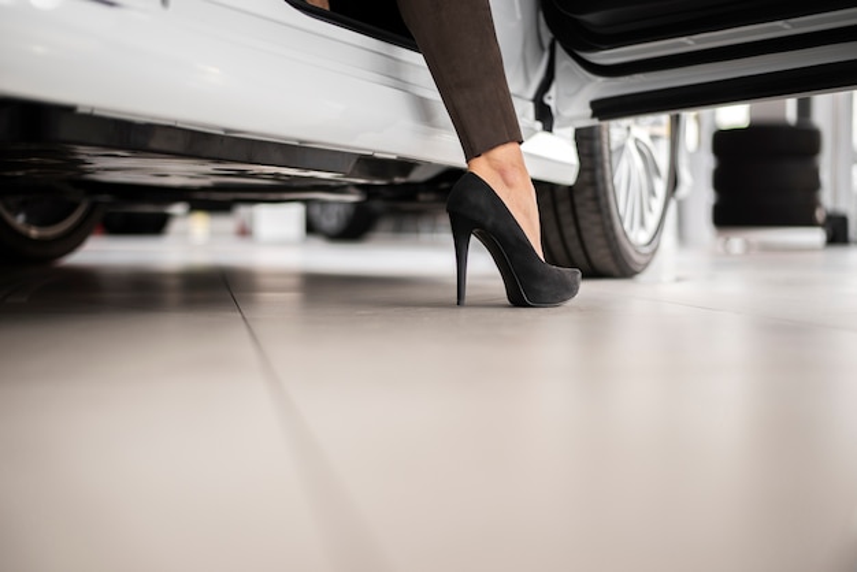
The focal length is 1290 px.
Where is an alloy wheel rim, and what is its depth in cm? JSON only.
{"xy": [641, 174], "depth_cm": 303.6}
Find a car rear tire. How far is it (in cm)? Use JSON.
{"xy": [612, 199], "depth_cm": 281.4}
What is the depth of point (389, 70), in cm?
220.1
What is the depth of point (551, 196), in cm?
283.3
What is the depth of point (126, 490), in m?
1.440
